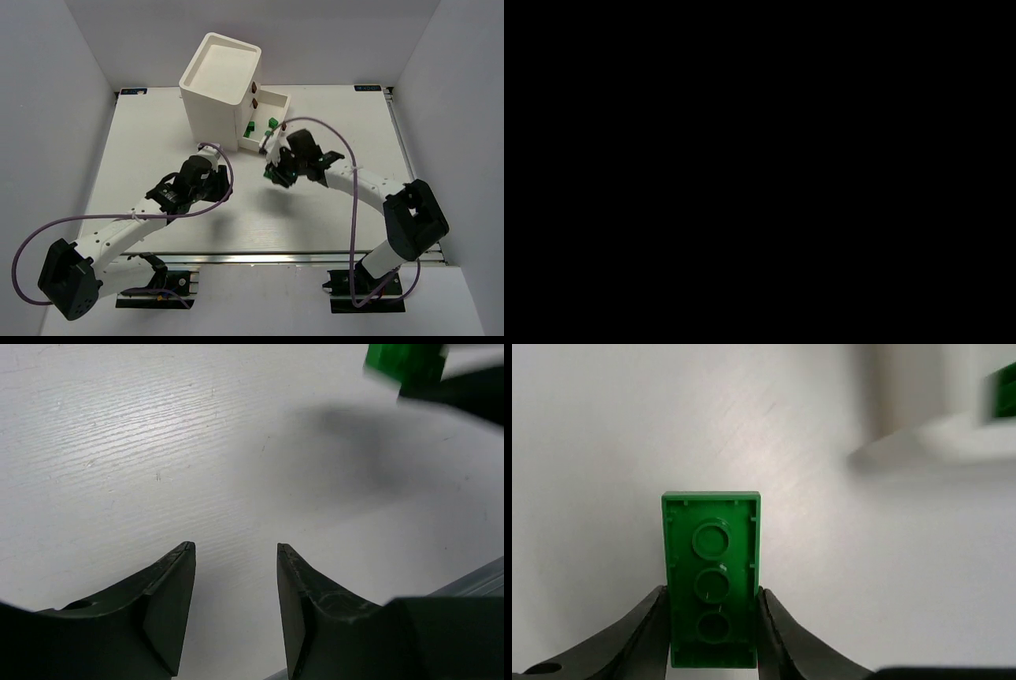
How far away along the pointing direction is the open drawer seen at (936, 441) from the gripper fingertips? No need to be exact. 6 centimeters.
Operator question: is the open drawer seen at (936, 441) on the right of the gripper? Yep.
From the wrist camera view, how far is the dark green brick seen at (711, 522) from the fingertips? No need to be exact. 3 centimeters.
